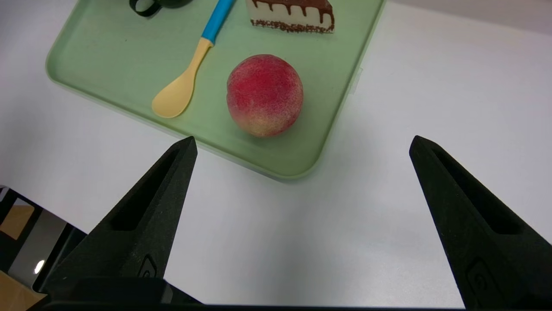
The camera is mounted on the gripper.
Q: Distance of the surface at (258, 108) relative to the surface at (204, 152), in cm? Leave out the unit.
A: 10.4
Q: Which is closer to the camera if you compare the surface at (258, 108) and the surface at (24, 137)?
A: surface at (258, 108)
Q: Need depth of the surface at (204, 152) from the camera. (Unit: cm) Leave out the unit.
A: 30.8
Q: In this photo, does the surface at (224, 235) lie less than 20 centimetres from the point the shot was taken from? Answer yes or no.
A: No
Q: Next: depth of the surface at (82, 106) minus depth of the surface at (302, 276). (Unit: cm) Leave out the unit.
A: 8.8
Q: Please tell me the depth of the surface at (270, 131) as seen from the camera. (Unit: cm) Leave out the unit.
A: 25.8
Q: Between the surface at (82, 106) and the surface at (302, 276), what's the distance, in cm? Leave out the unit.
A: 33.6
